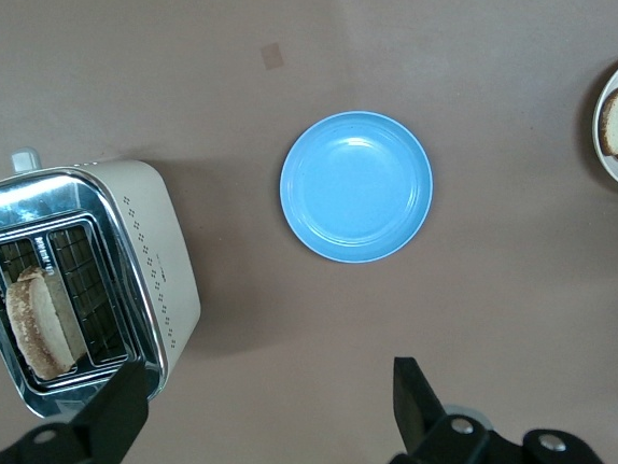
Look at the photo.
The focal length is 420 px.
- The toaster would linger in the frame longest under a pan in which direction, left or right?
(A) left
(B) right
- A
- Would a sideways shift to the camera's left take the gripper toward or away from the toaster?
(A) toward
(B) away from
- A
